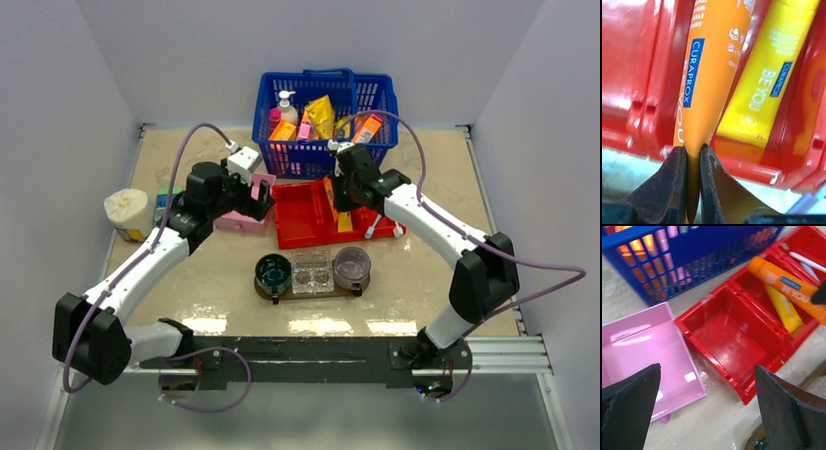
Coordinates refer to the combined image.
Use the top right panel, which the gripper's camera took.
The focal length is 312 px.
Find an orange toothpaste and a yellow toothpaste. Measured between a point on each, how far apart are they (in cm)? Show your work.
Orange toothpaste: pixel (714, 39), depth ≈ 13.9 cm
Yellow toothpaste: pixel (773, 55), depth ≈ 21.9 cm
Difference across the image ≈ 4.7 cm
Depth difference = 21.9 - 13.9 = 8.0 cm
Total distance = sqrt(difference across the image^2 + depth difference^2) = sqrt(4.7^2 + 8.0^2) = 9.3 cm
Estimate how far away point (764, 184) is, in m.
0.245
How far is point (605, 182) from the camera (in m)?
0.307
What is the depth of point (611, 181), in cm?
30.6
